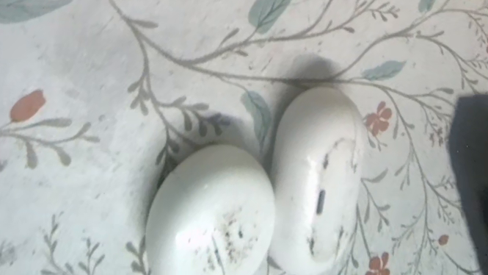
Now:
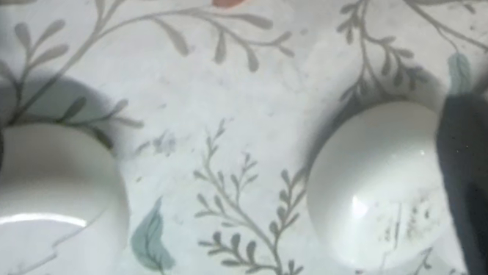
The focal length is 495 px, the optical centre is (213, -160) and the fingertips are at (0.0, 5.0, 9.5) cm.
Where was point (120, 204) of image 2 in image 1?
out of view
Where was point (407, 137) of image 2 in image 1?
[209, 174]
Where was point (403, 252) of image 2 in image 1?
out of view
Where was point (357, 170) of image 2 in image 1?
[174, 218]
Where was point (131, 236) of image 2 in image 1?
out of view
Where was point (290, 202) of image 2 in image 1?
[145, 271]
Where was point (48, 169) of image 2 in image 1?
out of view
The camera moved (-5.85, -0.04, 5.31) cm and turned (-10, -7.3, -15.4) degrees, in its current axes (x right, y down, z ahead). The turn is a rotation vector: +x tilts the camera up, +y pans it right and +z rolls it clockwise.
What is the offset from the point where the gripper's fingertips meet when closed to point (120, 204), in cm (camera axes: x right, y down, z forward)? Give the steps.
Same point in image 1: out of view, so can't triangulate
Estimated depth ~ 11.6 cm
Right of the camera ~ -2.2 cm
Down from the camera ~ 8.0 cm
Offset = (right, down, depth) - fingertips = (-2.2, 8.0, 11.6) - (0.0, 5.0, 9.5) = (-2.2, 3.0, 2.1) cm
Would the fingertips close on that exact spot? no
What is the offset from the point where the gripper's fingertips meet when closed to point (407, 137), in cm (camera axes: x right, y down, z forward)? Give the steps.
Same point in image 1: (209, 174)
Lens distortion: small
With the camera's turn undone = (209, 174) rotated by (10, 7.3, 15.4) degrees = (200, 57)
Parallax in x = 200 - 407 = -207 px
Pixels from centre = 200 - 213 = -13 px
Depth = (focal length * move right - pixels from centre * move ahead) / parallax = (495 * (-5.85) - (-13) * 5.31) / (-207) = (-2895.75 - (-69.03)) / (-207) = -2826.72 / (-207) = 13.7 cm
Right of the camera ~ 5.4 cm
Down from the camera ~ 7.7 cm
Offset = (right, down, depth) - fingertips = (5.4, 7.7, 13.7) - (0.0, 5.0, 9.5) = (5.4, 2.7, 4.2) cm
Would the fingertips close on that exact spot? no
